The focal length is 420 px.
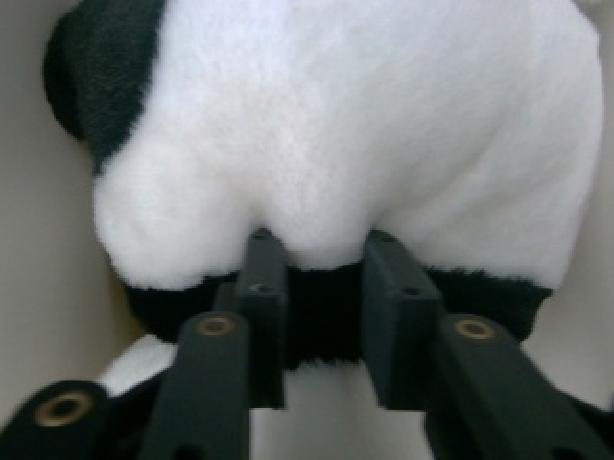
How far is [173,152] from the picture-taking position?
100mm

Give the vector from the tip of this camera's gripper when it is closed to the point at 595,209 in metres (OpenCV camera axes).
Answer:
(0.128, -0.016, 0.082)

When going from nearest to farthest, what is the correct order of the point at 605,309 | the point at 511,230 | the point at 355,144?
the point at 355,144, the point at 511,230, the point at 605,309

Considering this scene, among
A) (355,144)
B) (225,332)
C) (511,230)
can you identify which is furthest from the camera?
(511,230)

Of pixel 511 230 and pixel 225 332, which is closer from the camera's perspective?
pixel 225 332

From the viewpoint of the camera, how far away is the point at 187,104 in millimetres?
95

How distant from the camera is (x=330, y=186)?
0.10 m

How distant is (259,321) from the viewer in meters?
0.07

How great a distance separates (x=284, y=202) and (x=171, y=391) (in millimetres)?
54

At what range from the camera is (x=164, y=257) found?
0.11 m

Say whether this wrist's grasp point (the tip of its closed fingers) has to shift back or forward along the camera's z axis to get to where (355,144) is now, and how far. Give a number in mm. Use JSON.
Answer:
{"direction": "back", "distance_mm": 19}

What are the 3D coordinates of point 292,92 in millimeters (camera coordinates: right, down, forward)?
(-3, -30, 91)

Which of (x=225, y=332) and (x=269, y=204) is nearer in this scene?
(x=225, y=332)

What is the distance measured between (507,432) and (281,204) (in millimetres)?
64

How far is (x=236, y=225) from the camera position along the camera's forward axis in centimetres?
10.6

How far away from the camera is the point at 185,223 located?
0.10 meters

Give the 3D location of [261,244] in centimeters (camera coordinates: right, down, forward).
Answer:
(-1.0, 0.3, 9.5)

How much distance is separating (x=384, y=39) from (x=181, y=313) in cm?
8.8

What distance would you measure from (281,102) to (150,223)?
4.6 cm

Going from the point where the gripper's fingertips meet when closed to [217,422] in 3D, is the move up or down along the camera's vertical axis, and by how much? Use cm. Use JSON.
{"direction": "down", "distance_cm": 1.7}

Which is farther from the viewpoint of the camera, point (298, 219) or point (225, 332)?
point (298, 219)

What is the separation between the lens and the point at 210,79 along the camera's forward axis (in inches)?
3.67

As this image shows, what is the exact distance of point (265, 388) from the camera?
78 mm

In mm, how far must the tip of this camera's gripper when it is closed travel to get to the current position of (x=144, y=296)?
50

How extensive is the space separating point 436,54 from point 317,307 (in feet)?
0.21

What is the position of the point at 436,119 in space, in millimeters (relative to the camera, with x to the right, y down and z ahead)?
(29, -25, 96)
